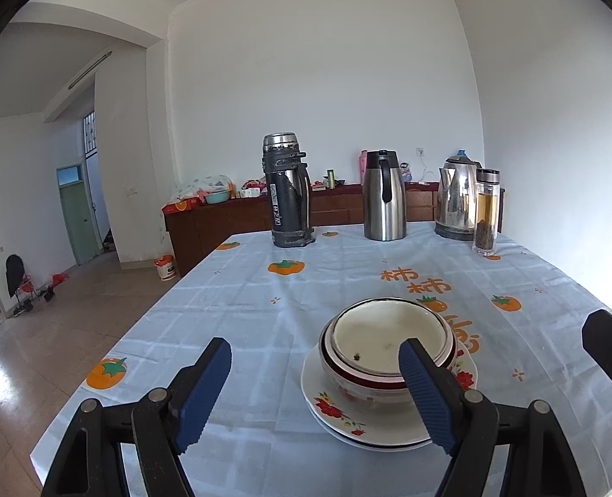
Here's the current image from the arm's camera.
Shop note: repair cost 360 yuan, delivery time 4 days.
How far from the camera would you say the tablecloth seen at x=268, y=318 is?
420 mm
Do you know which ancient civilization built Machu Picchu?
The Inca
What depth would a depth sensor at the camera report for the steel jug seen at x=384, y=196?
662 mm
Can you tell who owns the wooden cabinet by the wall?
No, I can't tell.
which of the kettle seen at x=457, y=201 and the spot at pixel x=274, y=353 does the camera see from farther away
the kettle seen at x=457, y=201
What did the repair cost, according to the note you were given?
The repair cost 360 yuan.
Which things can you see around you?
I can see stacked bowls and plates, flasks, a kettle, a clear bottle, a covered table, a wooden cabinet and a green door.
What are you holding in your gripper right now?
Nothing, as far as I can see.
